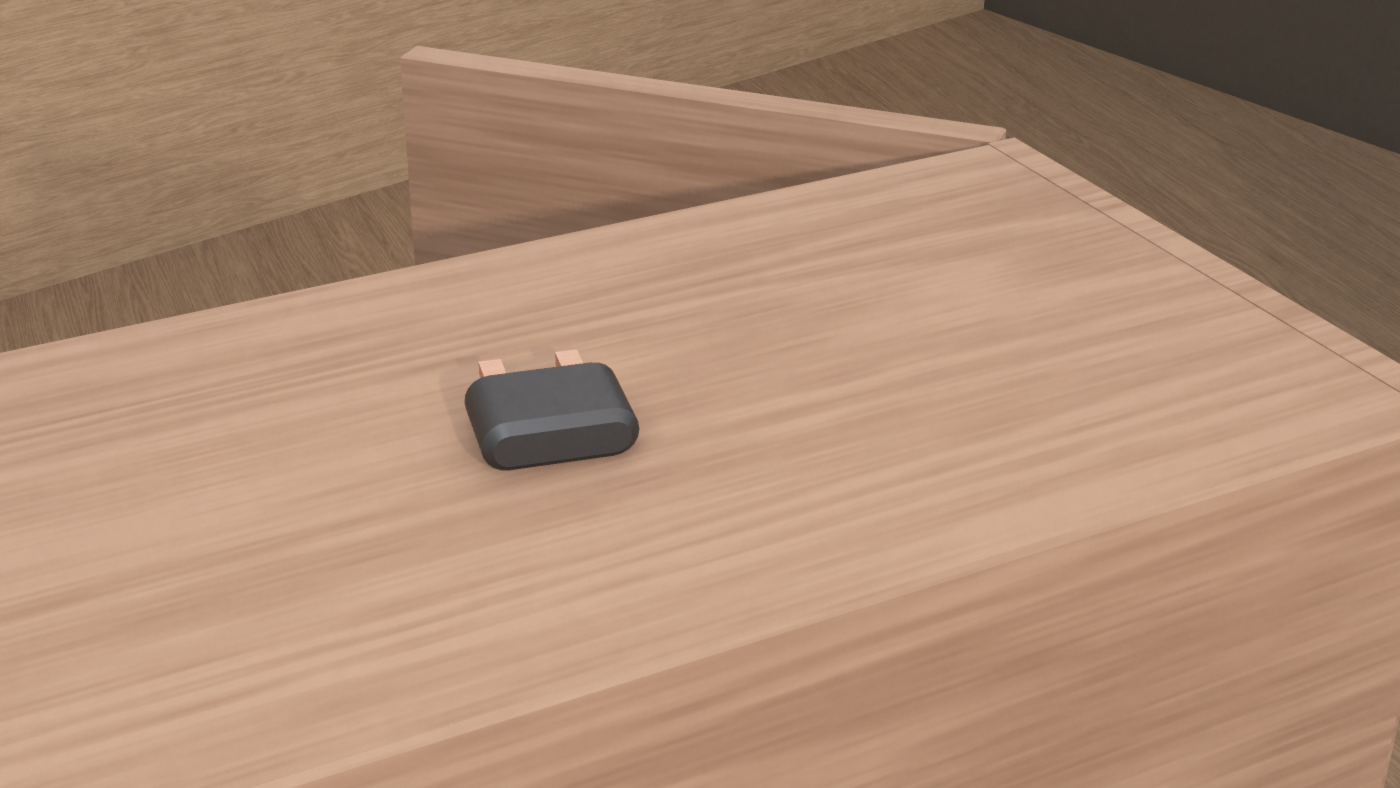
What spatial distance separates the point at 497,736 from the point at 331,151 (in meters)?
3.447

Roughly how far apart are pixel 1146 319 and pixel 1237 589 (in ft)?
0.328

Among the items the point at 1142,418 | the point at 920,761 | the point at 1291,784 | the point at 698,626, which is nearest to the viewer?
the point at 698,626

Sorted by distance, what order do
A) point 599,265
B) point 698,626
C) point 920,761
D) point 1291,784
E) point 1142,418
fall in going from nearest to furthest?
point 698,626 → point 920,761 → point 1142,418 → point 1291,784 → point 599,265

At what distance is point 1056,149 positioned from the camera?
4073 millimetres

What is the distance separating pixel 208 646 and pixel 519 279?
199mm

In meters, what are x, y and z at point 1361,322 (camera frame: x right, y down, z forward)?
(1.140, -0.123, 3.415)

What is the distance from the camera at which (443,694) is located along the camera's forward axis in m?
0.444

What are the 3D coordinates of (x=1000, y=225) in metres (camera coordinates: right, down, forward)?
(0.100, -0.056, 0.661)

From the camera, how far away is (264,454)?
53.2cm

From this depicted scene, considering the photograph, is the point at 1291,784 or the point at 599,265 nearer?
the point at 1291,784

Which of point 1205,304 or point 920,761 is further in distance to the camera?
point 1205,304

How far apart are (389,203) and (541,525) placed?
3388mm

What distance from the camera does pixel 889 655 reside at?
0.485 meters

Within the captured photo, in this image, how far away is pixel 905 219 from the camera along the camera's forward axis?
2.182 feet

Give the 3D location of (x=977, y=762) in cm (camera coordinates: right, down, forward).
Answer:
(7.3, 9.7, 52.0)

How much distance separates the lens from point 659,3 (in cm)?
416.1

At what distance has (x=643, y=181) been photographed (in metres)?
0.786

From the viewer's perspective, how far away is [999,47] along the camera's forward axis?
15.092ft

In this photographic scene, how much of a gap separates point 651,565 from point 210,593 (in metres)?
0.107

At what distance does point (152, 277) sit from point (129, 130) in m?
0.262

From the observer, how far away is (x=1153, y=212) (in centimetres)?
380.6
